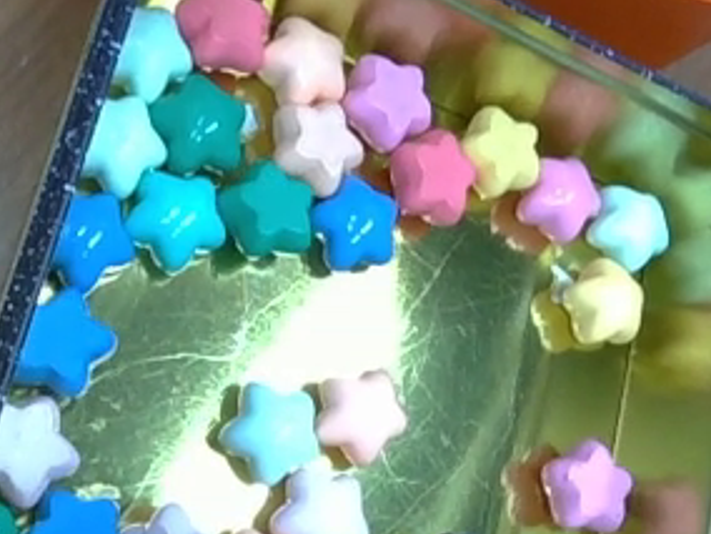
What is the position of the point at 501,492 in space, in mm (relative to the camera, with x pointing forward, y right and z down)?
(260, 38, 59)

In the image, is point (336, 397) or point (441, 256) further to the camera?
point (441, 256)

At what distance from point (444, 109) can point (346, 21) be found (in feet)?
0.12

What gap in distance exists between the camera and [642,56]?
0.940ft

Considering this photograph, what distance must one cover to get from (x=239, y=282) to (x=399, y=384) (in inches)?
1.94

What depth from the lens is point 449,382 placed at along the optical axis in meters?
0.26

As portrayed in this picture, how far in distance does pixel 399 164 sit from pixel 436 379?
0.06 metres

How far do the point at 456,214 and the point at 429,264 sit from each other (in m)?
0.01

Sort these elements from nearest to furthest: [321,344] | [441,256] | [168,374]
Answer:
[168,374] < [321,344] < [441,256]

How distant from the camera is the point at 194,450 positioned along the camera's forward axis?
220 mm

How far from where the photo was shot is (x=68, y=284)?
0.686 feet

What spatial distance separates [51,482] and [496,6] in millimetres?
149

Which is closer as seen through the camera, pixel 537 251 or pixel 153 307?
pixel 153 307

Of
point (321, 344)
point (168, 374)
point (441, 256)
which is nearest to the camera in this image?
point (168, 374)

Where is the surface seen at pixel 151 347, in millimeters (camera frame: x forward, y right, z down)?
(221, -47, 18)

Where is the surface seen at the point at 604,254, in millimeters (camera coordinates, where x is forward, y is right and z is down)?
(283, 67, -2)

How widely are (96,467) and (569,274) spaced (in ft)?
0.47

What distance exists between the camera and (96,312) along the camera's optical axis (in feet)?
0.71

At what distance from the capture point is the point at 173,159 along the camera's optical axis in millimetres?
227

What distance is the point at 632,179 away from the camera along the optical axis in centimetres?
28.7

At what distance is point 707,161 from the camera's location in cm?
27.3

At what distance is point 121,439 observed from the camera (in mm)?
213
